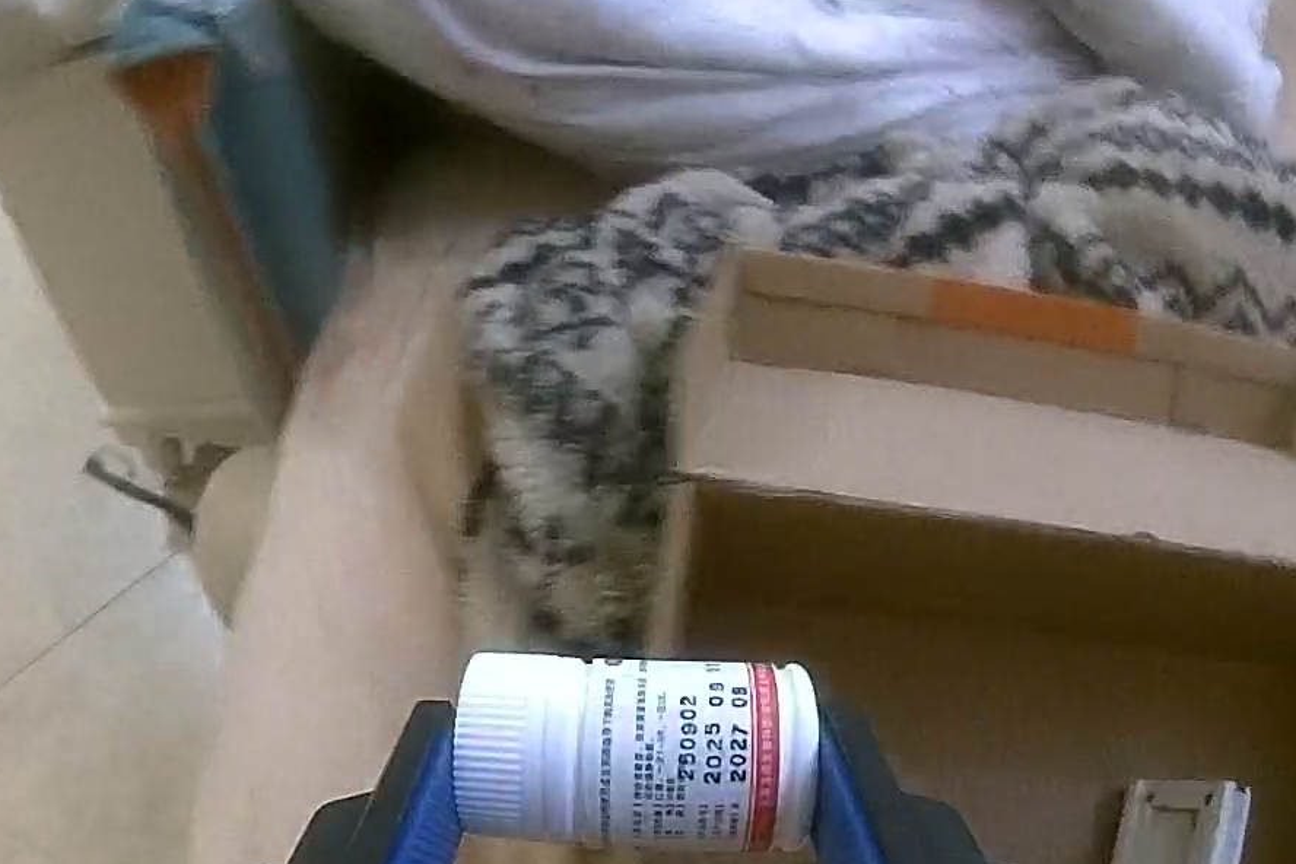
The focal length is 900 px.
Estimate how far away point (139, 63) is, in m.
0.352
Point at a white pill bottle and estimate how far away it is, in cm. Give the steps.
Position in the image: (632, 756)
Endpoints: (451, 745), (818, 761)
Size in the image = sqrt((818 - 451)**2 + (761 - 745)**2) = 367 px
Real size ~ 4.6 cm
Depth = focal length * real size / size in the image = 900 * 4.6 / 367 = 11.3 cm
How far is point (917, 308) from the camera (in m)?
0.375
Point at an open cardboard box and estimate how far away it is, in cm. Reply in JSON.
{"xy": [1085, 574], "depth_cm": 23.7}
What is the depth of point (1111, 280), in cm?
39.2
